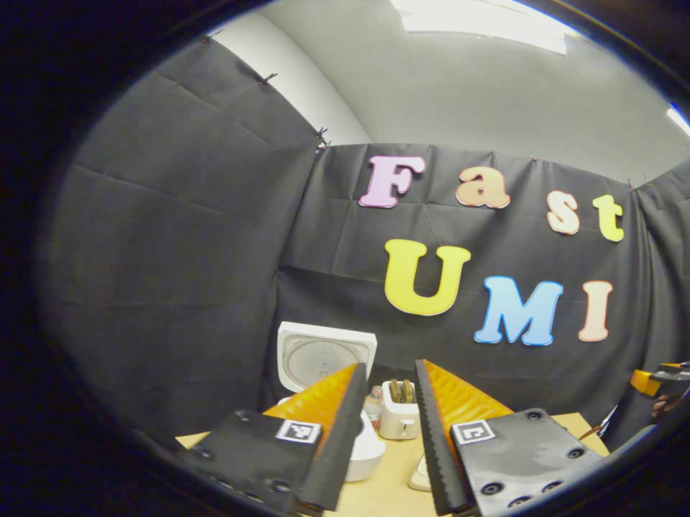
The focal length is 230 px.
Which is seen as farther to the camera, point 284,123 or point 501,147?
point 501,147

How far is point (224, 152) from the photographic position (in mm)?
783

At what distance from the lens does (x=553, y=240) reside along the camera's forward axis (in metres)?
0.69

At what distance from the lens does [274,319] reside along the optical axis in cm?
111.8

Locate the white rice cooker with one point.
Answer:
[369, 450]

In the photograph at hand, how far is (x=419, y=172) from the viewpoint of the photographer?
104.6 centimetres

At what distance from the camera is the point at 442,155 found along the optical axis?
1030 millimetres

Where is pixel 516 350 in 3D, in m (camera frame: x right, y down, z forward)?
(0.675, 0.434, 0.672)

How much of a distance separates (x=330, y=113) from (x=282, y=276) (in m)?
2.17

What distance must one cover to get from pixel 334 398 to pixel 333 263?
0.96m

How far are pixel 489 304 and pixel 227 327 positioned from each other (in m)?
1.10

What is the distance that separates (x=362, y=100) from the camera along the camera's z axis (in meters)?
2.26

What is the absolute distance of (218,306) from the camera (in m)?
0.83

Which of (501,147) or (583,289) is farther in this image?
(501,147)

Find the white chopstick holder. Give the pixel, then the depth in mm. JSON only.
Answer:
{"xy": [397, 420], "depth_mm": 502}

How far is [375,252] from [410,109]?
7.848 ft

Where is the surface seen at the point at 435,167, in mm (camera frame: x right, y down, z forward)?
(438, -535, 1022)

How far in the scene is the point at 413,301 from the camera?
881 mm

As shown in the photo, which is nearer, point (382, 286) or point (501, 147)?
point (382, 286)
